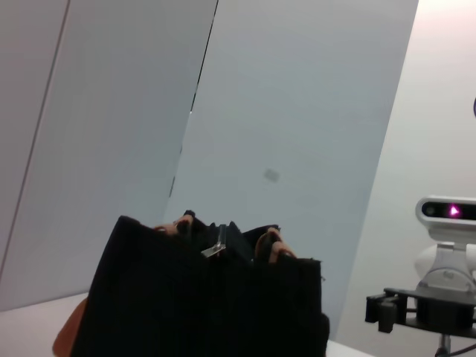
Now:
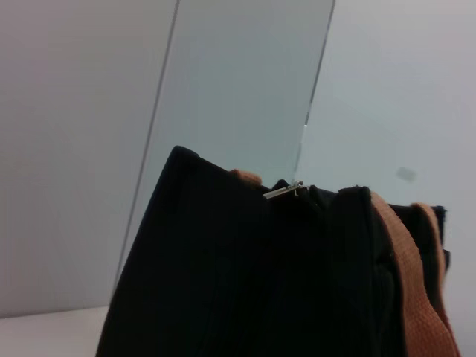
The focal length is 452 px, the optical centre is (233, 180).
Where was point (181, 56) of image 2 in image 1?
[65, 68]
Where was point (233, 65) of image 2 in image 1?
[117, 74]
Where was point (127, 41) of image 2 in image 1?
[10, 57]
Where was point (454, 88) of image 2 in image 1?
[312, 103]
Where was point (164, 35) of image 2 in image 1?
[48, 49]
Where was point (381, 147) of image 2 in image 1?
[252, 151]
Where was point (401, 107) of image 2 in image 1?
[269, 116]
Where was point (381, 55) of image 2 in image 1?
[253, 67]
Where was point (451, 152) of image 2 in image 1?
[308, 158]
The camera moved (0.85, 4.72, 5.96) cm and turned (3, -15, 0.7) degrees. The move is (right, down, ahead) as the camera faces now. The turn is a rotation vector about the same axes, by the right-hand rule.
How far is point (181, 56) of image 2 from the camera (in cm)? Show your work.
Match in image 1: (65, 68)
Lens distortion: small
Corrected for the turn = (65, 68) rotated by (-3, 15, -0.7) degrees = (190, 100)
Parallax in y = 100 - 56 = 44 px
Pixels from centre = 100 - 180 = -80 px
Depth = (focal length * move down - pixels from centre * move ahead) / parallax = (452 * 4.72 - (-80) * 5.96) / 44 = (2133.44 - (-476.8)) / 44 = 2610.24 / 44 = 59.3 cm
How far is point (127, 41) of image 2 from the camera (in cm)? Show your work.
Match in image 1: (10, 57)
Lens distortion: small
Corrected for the turn = (10, 57) rotated by (-3, 15, -0.7) degrees = (144, 93)
Parallax in y = 93 - 41 = 52 px
Pixels from centre = 93 - 180 = -87 px
Depth = (focal length * move down - pixels from centre * move ahead) / parallax = (452 * 4.72 - (-87) * 5.96) / 52 = (2133.44 - (-518.52)) / 52 = 2651.96 / 52 = 51.0 cm
